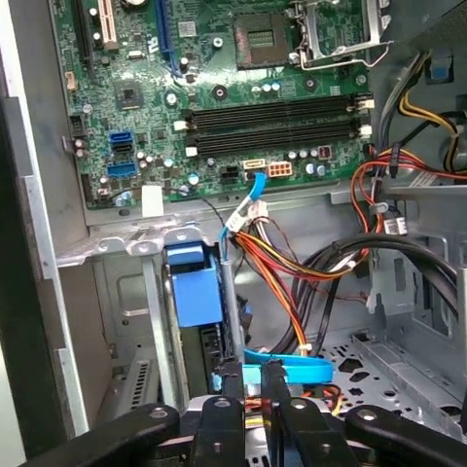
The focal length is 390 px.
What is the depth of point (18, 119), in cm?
15.9
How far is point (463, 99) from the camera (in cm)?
34.5
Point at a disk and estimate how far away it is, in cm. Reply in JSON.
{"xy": [193, 288], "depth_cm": 18.6}
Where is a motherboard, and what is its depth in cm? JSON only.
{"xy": [233, 108], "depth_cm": 31.4}
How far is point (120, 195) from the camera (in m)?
0.31
